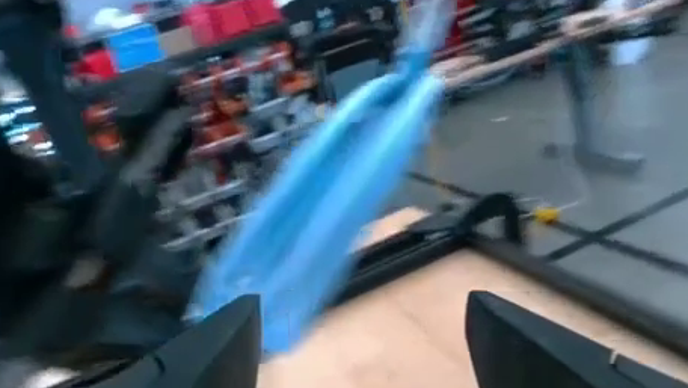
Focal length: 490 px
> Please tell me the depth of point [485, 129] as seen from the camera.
approximately 418 centimeters
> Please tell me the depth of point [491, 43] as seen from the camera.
approximately 247 centimeters
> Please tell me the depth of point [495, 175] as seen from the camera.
approximately 315 centimeters
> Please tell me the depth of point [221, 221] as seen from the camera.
approximately 212 centimeters
